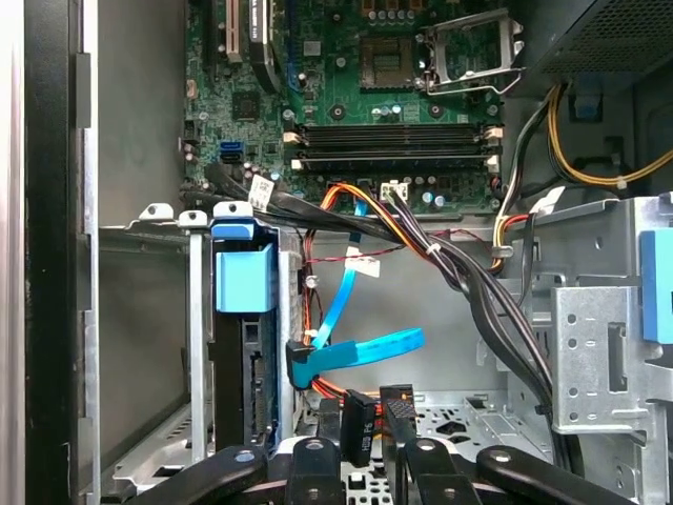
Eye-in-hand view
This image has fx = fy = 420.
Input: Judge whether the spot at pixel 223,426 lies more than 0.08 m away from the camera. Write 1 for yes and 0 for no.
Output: 1
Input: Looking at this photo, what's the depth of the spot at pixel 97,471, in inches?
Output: 6.7 in
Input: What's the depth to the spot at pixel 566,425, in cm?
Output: 17.0 cm
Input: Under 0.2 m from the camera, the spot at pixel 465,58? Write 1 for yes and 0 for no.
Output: 0
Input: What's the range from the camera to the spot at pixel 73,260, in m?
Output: 0.168 m
